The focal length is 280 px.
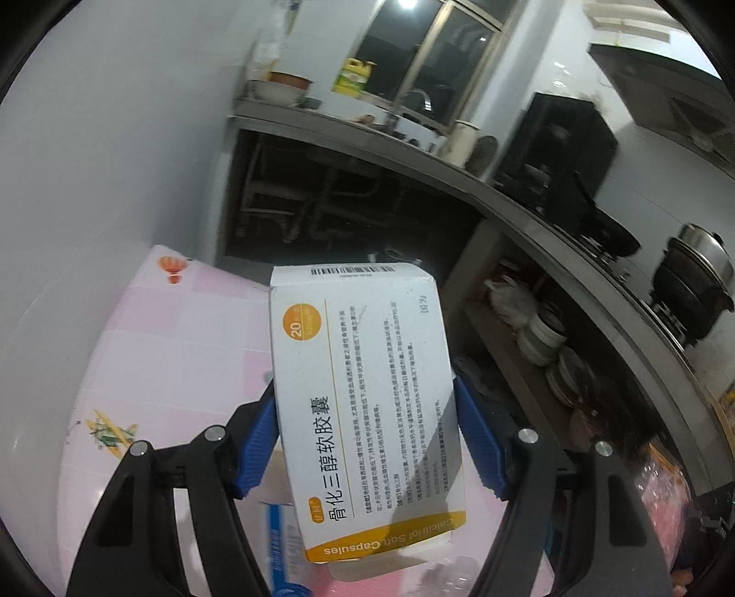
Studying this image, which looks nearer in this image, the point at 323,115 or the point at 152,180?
the point at 152,180

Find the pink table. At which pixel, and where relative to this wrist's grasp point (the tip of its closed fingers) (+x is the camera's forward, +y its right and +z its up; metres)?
(175, 349), offset (0.172, -0.250, -0.018)

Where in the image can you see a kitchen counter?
(506, 193)

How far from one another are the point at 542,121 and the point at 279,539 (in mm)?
1597

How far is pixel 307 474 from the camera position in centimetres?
9.4

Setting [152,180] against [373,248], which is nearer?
[152,180]

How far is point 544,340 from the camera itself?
31.20 inches

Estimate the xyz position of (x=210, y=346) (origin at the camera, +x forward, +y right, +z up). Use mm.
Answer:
(334, -211, -51)

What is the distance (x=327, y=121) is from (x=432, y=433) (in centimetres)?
92.9

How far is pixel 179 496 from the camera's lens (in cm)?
18.0

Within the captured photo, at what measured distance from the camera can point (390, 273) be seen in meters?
0.129

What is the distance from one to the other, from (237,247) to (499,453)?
1510 mm

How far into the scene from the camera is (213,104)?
1.570 feet

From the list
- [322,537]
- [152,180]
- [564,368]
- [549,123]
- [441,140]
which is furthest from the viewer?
[441,140]

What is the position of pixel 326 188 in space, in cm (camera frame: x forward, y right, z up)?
(119.6, -19.1, 54.5)

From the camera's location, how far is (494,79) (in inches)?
43.71

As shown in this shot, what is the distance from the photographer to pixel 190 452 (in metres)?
0.066

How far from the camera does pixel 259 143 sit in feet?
3.520

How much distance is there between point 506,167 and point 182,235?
142.6cm
